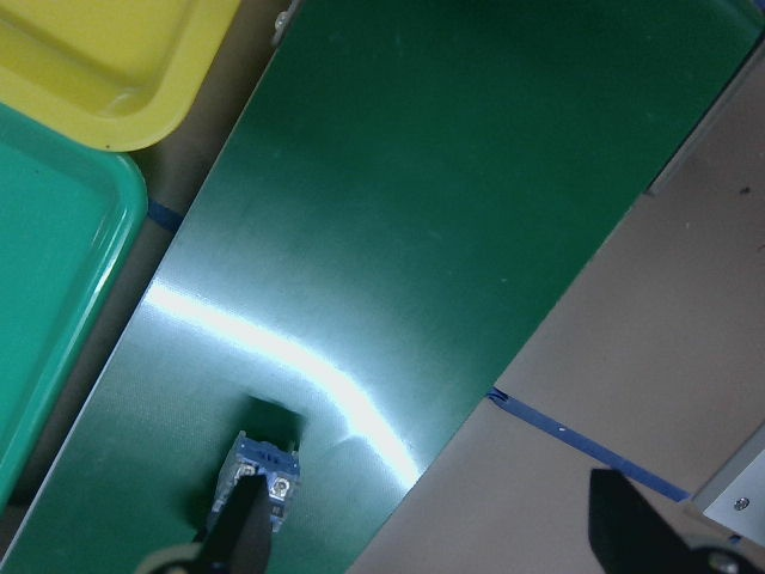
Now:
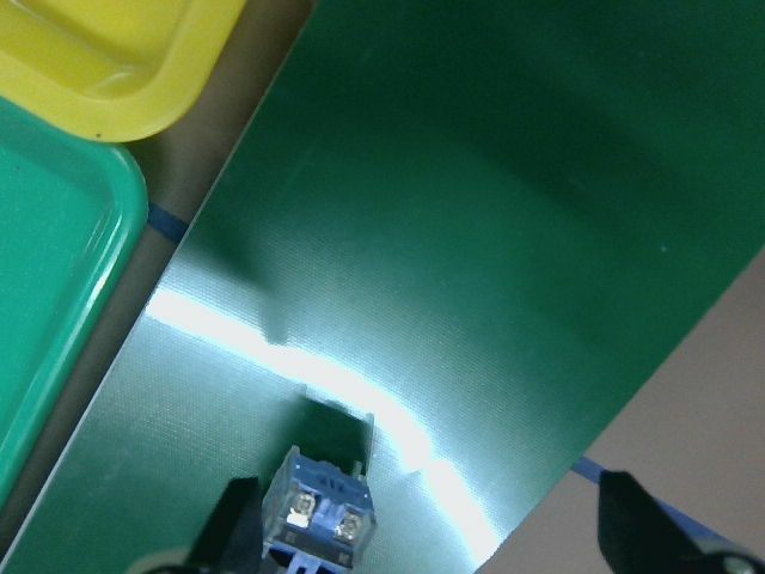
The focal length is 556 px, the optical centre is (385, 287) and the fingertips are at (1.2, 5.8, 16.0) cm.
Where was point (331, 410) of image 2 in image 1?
[272, 405]
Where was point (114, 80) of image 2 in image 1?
[118, 101]
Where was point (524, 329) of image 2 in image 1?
[432, 308]
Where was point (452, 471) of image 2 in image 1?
[376, 434]
